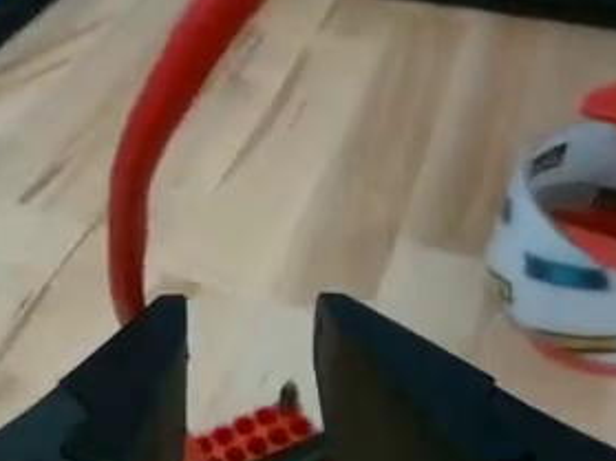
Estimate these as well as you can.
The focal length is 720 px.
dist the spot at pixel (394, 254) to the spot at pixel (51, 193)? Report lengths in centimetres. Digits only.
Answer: 16.3
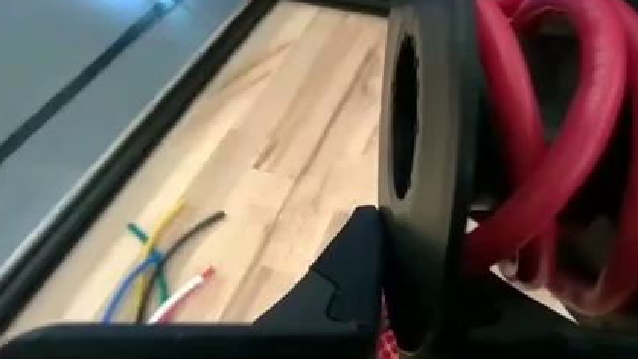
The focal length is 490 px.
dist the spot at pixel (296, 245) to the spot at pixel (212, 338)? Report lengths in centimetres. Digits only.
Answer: 36.1
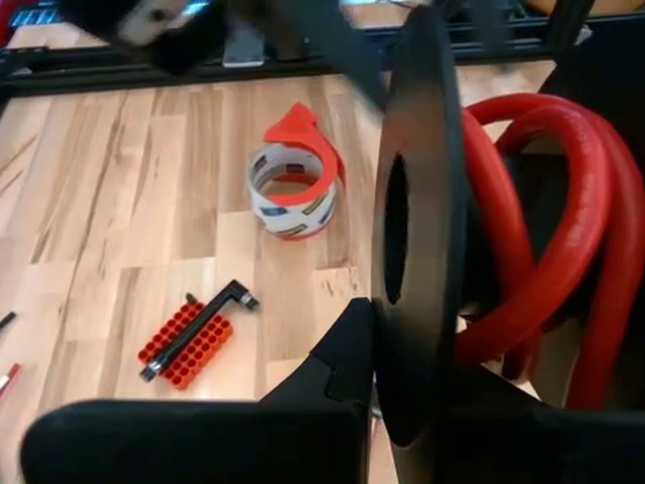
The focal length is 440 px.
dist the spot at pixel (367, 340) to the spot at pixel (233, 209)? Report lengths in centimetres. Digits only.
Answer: 38.2
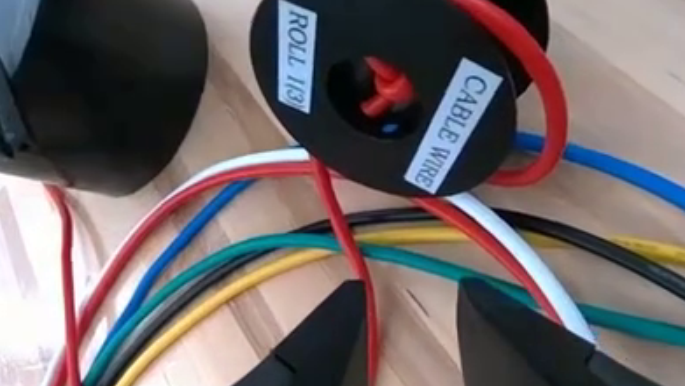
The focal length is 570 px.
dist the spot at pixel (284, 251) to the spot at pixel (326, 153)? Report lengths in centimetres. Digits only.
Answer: 6.1
